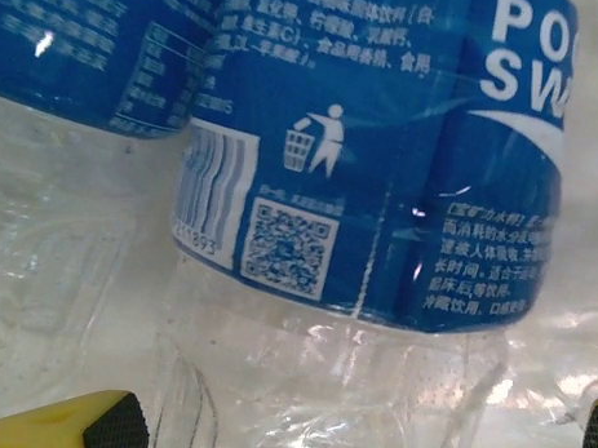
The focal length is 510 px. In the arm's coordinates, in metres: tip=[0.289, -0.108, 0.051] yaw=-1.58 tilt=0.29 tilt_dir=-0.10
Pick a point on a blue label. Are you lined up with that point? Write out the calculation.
Blue label: pixel (381, 180)
Where the gripper would land: (359, 341)
Error right in the image ≈ 0.001 m
Error up in the image ≈ 0.045 m
Image right, in the arm's axes = (cos(yaw), sin(yaw)) = (cos(-1.58), sin(-1.58)) = (-0.009, -1.000)
Image up, in the arm's axes = (-sin(yaw), cos(yaw)) = (1.000, -0.009)
Move = error right × image right + error up × image up = 0.001 × (-0.009, -1.000) + 0.045 × (1.000, -0.009) = (0.045, -0.001) m
Target = tip + move = (0.289, -0.108) + (0.045, -0.001) = (0.334, -0.109) m
Distance to move = √(0.045² + (-0.001)²) = 0.045 m
Lined up (within 0.02 m)? 0.045 ≥ 0.02, so no
